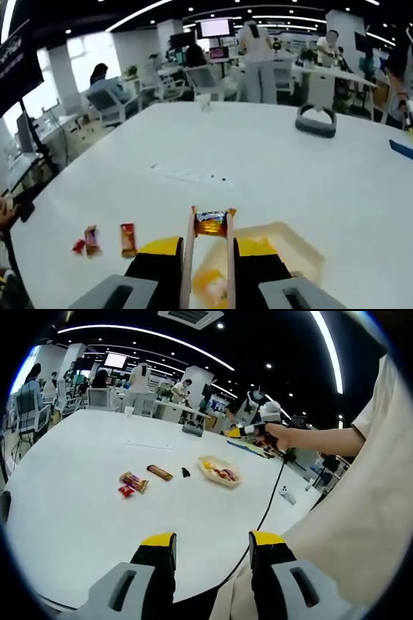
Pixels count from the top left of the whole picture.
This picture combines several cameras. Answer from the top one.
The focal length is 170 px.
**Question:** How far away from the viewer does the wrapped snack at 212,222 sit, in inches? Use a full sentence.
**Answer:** The wrapped snack at 212,222 has a depth from the camera of 4.9 inches.

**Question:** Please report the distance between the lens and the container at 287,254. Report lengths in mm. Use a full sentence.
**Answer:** The container at 287,254 appears at a camera distance of 239 millimetres.

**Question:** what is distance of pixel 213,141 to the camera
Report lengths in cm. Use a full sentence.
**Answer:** Pixel 213,141 appears at a camera distance of 59.0 centimetres.

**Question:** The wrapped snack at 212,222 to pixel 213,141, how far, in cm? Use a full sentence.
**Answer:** Going straight from the wrapped snack at 212,222 to pixel 213,141 covers 47.7 centimetres.

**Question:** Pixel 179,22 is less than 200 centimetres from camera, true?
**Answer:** No

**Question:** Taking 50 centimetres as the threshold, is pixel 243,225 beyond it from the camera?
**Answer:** No

